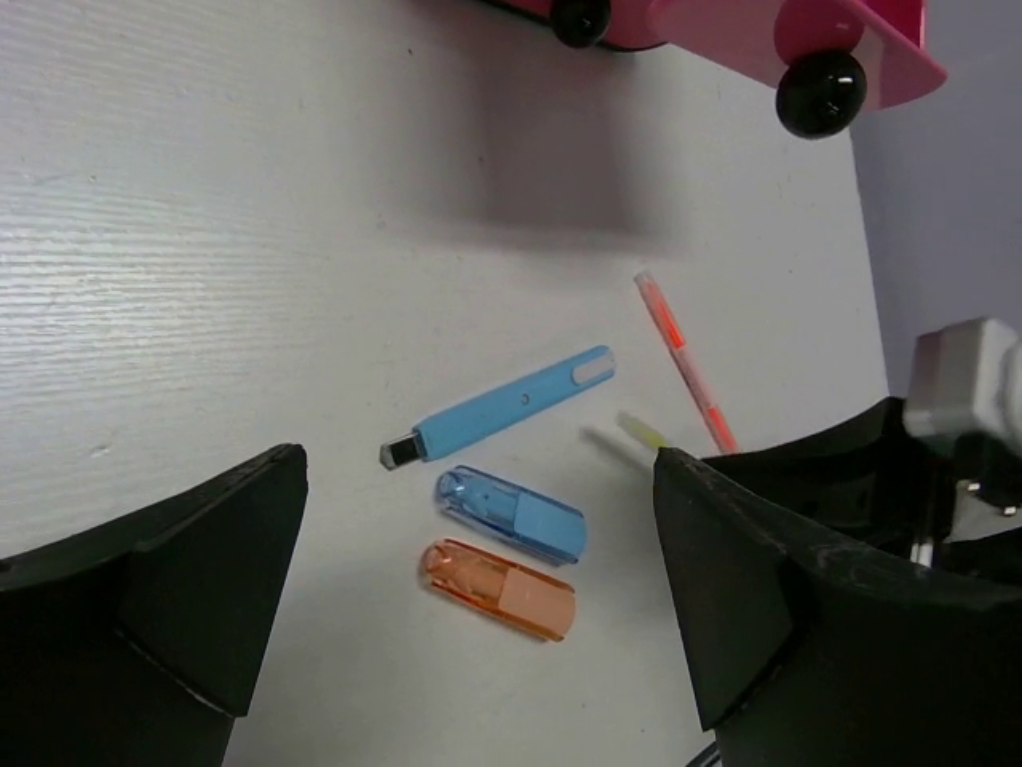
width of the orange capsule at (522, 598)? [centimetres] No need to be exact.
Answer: I'd put it at 2cm.
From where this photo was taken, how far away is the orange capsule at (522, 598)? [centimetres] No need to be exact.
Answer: 28cm or so.
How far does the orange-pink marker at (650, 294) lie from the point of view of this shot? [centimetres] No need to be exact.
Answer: It's roughly 38cm from the lens.
